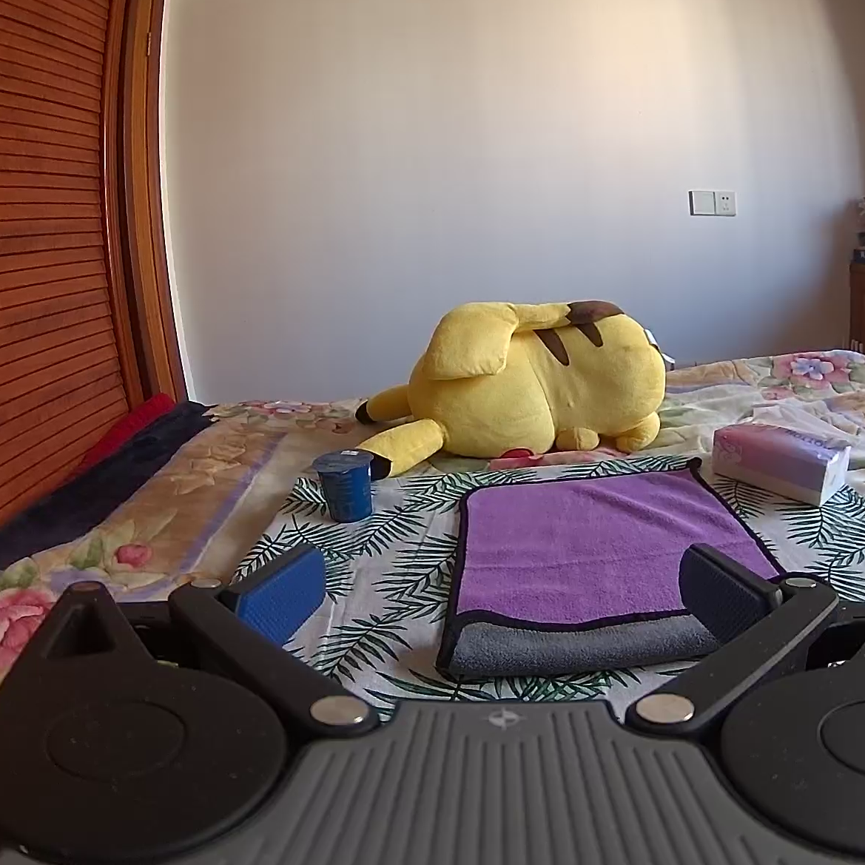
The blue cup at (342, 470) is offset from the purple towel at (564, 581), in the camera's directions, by 21.8 cm to the left, 8.0 cm up and 11.4 cm forward.
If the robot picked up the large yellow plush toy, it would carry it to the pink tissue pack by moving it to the right in the frame.
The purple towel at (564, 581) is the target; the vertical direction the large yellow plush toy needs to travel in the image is down.
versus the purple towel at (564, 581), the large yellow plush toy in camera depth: farther
